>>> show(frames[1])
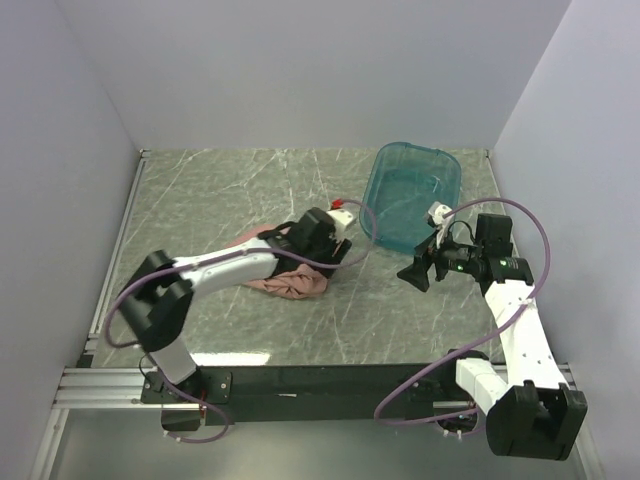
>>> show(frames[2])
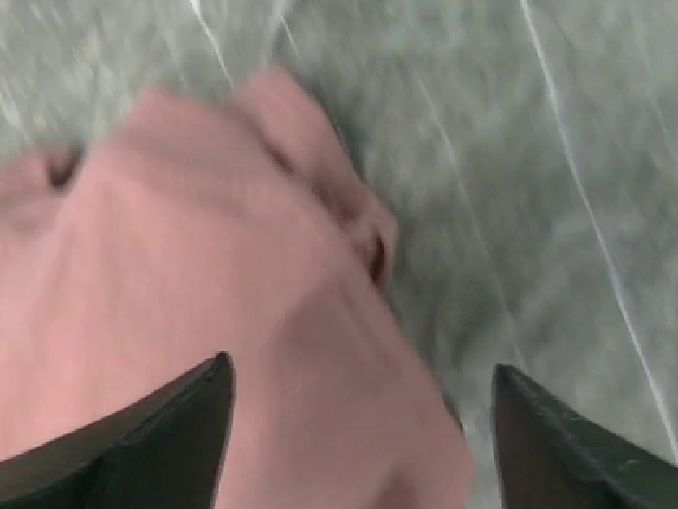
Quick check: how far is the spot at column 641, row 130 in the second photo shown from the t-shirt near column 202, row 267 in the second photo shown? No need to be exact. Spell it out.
Sixteen centimetres.
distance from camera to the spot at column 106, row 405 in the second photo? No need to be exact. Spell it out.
Seventeen centimetres.
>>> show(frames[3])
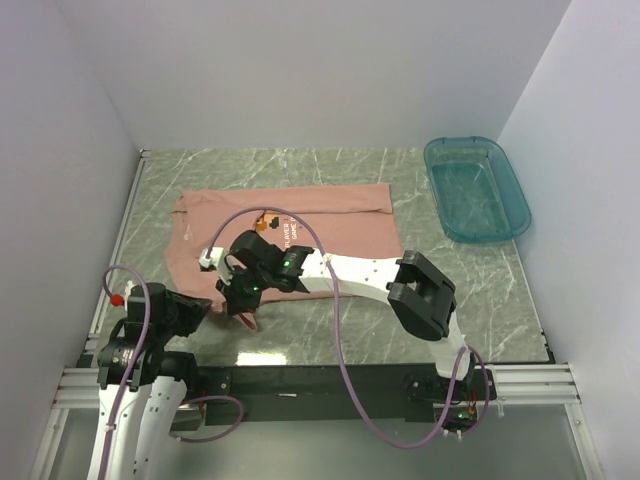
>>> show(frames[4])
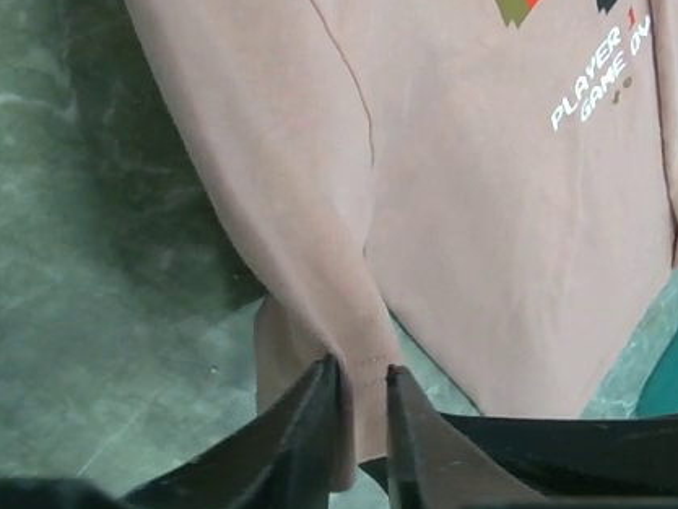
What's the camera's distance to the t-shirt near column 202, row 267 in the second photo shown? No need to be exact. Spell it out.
Eighteen centimetres.
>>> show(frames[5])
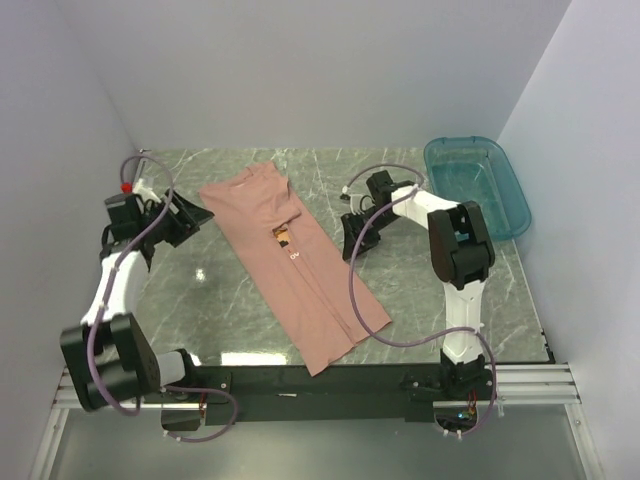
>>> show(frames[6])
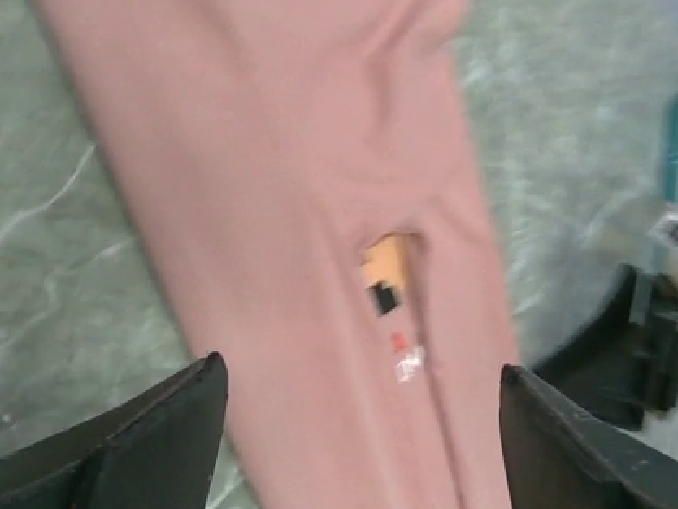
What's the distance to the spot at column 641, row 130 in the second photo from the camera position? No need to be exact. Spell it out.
Twenty-two centimetres.
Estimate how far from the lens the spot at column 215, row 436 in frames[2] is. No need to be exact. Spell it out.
Fourteen centimetres.
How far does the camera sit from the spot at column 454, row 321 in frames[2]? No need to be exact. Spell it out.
Twenty-three centimetres.
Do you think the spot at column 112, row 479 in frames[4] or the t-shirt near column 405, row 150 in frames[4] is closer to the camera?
The spot at column 112, row 479 in frames[4].
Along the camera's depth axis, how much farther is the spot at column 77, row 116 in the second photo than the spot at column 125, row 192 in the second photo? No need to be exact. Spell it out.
Six centimetres.
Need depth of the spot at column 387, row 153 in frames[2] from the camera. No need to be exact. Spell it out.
Twenty-three centimetres.
